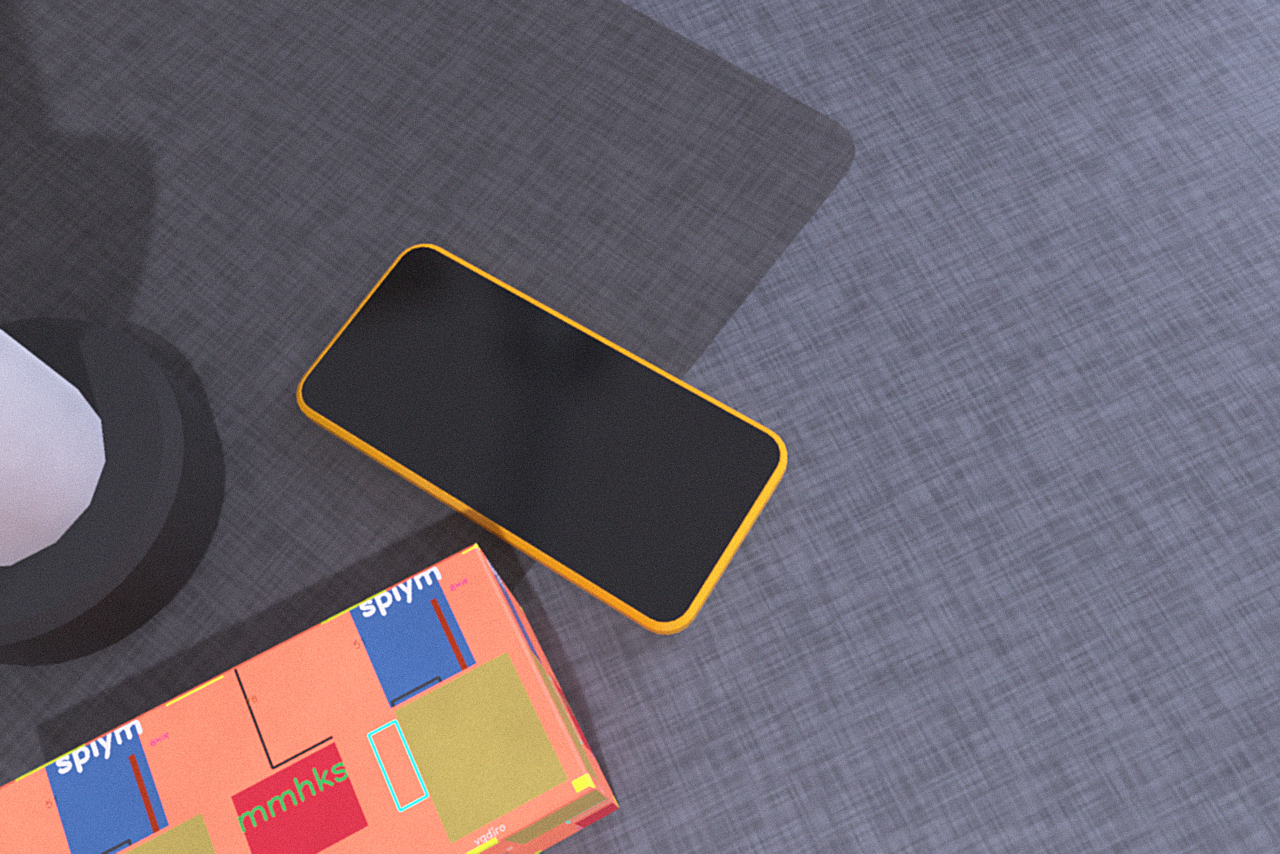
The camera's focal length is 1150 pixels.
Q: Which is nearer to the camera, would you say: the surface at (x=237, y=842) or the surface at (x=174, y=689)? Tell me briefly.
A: The surface at (x=237, y=842), it seems.
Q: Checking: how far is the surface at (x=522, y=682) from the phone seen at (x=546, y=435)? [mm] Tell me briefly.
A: ~103 mm
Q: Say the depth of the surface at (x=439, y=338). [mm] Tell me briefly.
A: About 355 mm.
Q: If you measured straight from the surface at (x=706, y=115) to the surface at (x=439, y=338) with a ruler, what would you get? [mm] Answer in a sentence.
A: I'd say 121 mm.
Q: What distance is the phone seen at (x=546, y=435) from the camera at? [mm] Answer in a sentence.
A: I'd say 341 mm.
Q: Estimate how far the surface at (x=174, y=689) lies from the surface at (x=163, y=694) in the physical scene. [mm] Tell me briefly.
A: About 3 mm.
